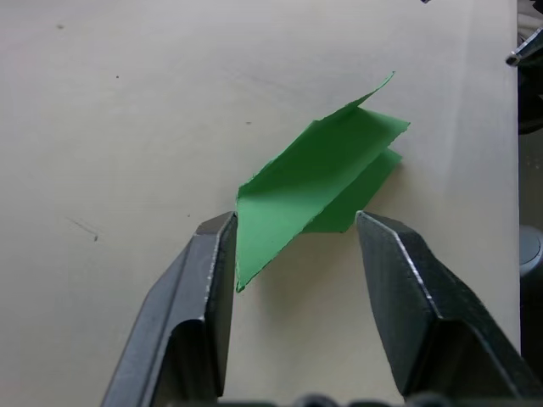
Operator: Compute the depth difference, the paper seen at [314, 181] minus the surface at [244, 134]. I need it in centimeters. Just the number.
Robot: -5.6
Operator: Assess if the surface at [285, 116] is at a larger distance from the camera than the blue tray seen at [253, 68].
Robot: No blue tray visible.
